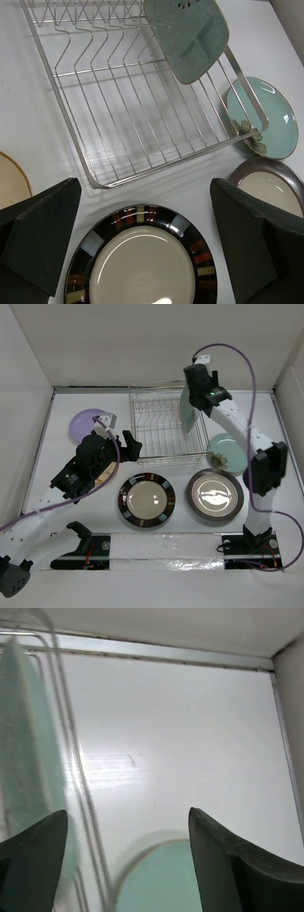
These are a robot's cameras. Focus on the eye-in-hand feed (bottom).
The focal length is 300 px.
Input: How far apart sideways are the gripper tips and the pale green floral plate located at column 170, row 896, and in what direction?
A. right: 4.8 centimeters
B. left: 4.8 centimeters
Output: A
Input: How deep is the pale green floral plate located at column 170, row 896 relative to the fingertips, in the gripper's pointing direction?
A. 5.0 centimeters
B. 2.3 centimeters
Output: A
